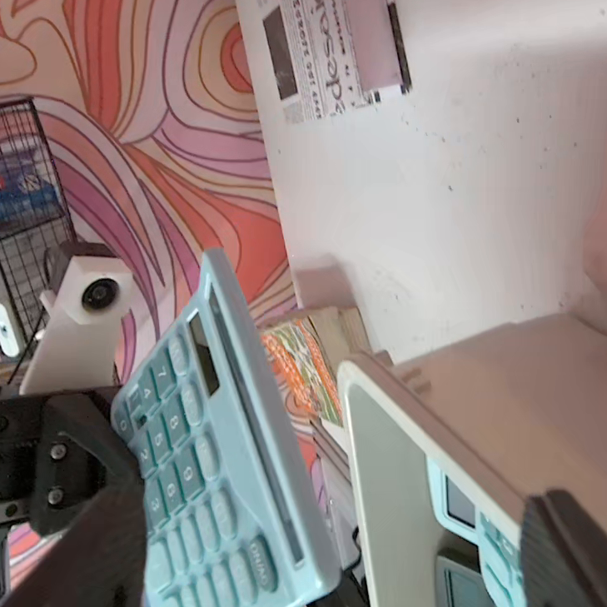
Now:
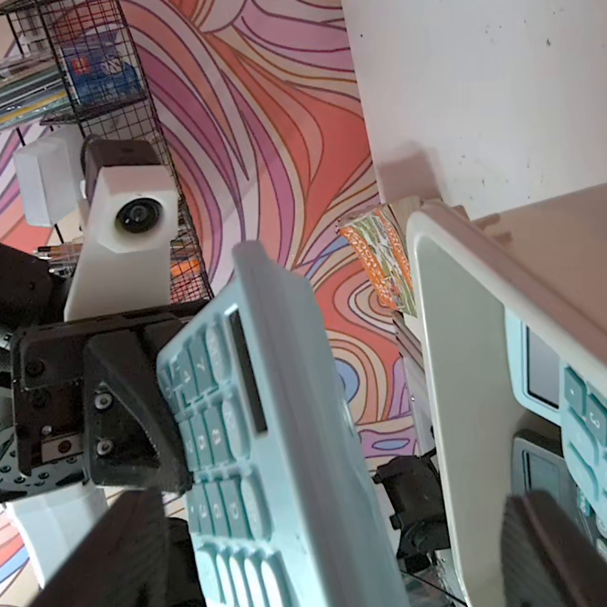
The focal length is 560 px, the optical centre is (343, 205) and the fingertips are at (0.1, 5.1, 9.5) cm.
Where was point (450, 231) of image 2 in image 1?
[376, 381]
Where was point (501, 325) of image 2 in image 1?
[423, 461]
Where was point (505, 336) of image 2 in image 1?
[427, 466]
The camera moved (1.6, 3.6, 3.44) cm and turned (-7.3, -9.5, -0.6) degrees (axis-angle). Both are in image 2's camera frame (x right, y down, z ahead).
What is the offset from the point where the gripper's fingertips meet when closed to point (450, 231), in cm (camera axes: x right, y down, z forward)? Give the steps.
Same point in image 1: (376, 381)
Lens distortion: small, but non-square pixels can throw off triangulation
Estimated depth ≈ 24.0 cm
Right of the camera = (x - centre x) · depth / focal length = (450 - 343) · 24.0 / 560 = 4.6 cm
Down from the camera = (y - centre y) · depth / focal length = (231 - 205) · 24.0 / 560 = 1.1 cm
From the fingertips = (right, down, depth) - fingertips = (4.6, 1.1, 24.0) - (0.1, 5.1, 9.5) = (4.5, -4.0, 14.5) cm
Is that point where the fingertips would close? no
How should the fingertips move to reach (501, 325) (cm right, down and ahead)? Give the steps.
Same point in image 1: (423, 461)
Lens distortion: small, but non-square pixels can throw off triangulation
Estimated depth ≈ 31.1 cm
Right of the camera ≈ 8.8 cm
Down from the camera ≈ 6.3 cm
From the fingertips = (right, down, depth) - fingertips = (8.8, 6.3, 31.1) - (0.1, 5.1, 9.5) = (8.7, 1.2, 21.6) cm
Is that point where the fingertips would close? no
